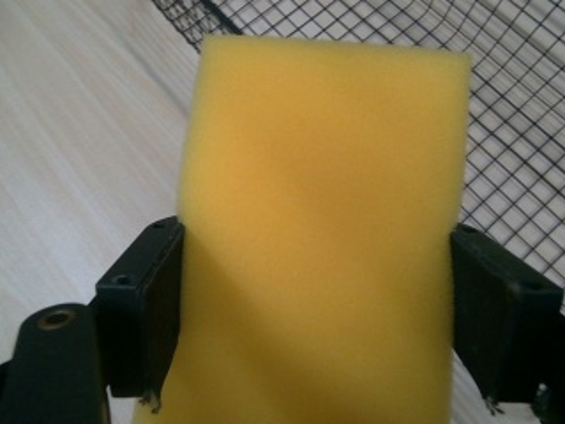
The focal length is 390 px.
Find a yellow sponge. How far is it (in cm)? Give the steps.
Position in the image: (325, 147)
Opposite edges: (185, 228), (447, 245)
Apparent size = √((447 − 185)² + (245 − 228)²) = 263 px
Actual size ≈ 5.7 cm
Depth = focal length × actual size / apparent size = 390 × 5.7 / 263 = 8.5 cm
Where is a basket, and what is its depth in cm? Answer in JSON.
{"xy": [555, 196], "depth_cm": 23.2}
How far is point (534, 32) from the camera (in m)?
0.26
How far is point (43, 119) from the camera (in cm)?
25.9
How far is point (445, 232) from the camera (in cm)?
8.2
